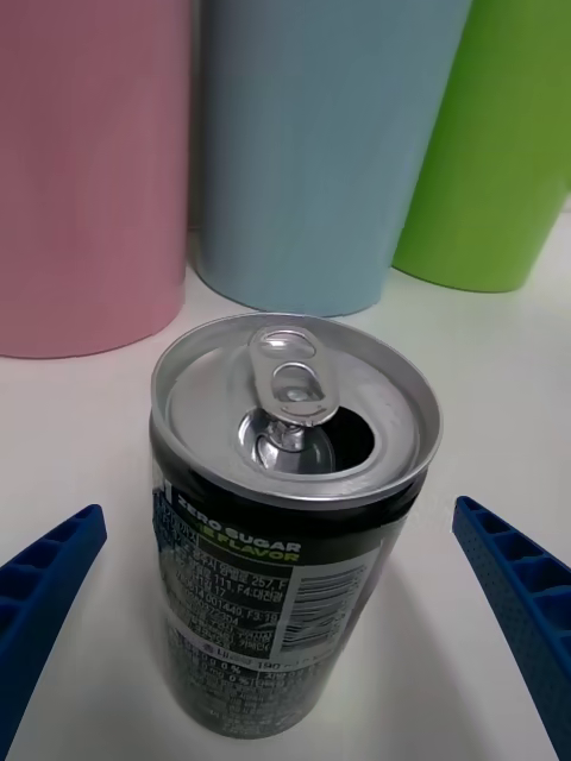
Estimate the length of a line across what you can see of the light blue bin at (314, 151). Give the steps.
True span ≈ 13.5 cm
Opposite edges: (205, 153), (423, 158)
Span in the image = √((423 − 205)² + (158 − 153)²) = 218 px
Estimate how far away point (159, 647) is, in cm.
14.3
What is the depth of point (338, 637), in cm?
10.0
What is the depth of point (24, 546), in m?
0.165
